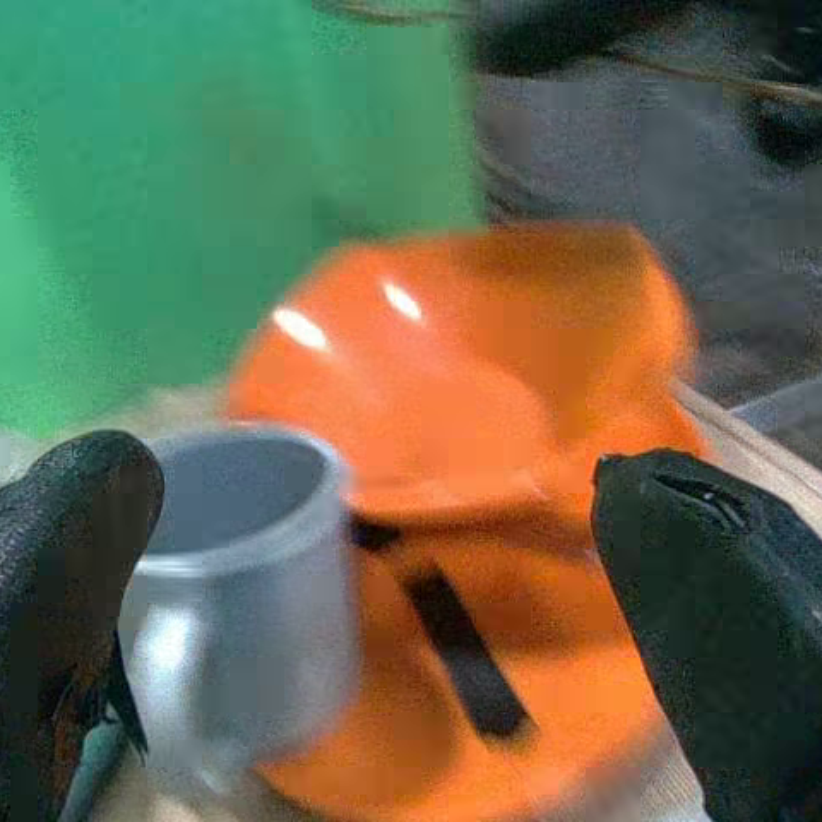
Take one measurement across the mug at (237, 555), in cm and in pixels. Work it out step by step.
Physical span ~ 10.9 cm
Edges: (237, 428), (237, 778)
Span in the image = 778 - 428 = 350 px
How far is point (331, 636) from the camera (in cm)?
20.9
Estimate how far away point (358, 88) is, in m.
0.375
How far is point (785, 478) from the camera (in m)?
0.268
